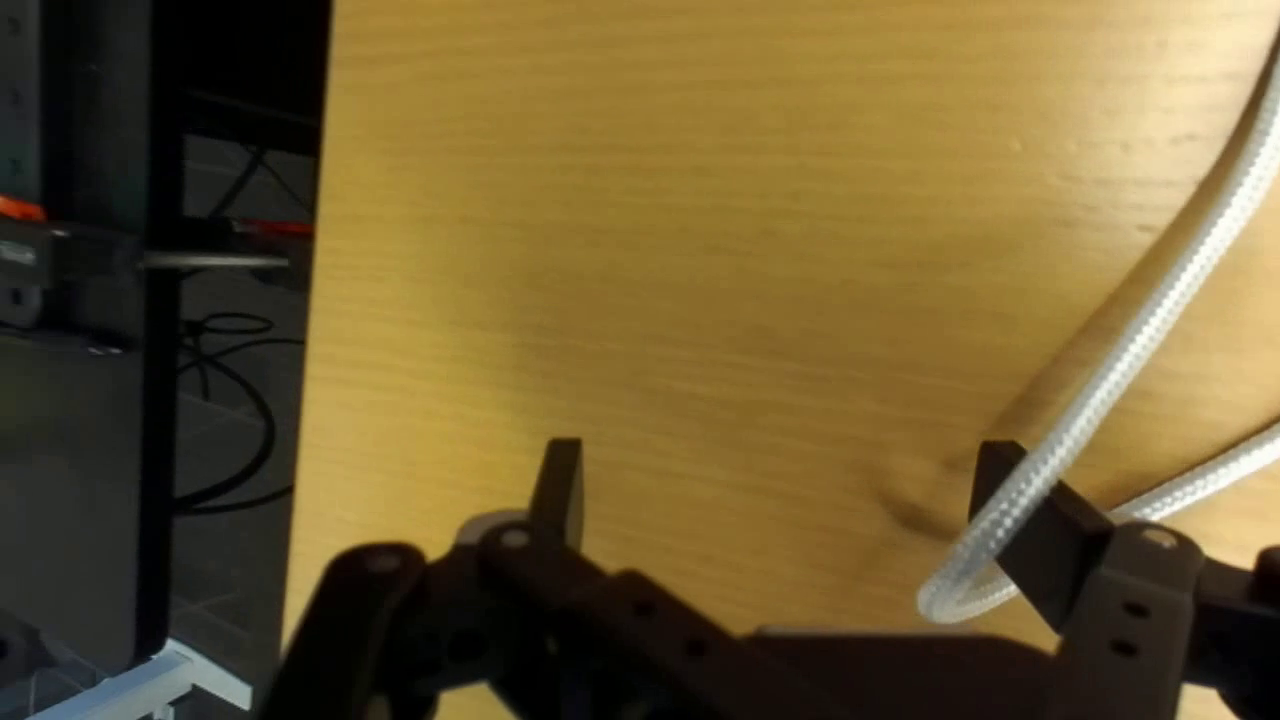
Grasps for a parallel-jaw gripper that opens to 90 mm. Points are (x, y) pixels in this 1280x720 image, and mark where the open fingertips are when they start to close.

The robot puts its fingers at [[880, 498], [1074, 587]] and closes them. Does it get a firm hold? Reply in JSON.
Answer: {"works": true}

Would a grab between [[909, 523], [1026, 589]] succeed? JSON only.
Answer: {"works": true}

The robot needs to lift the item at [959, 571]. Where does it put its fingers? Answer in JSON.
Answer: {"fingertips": [[889, 544], [1028, 580]]}

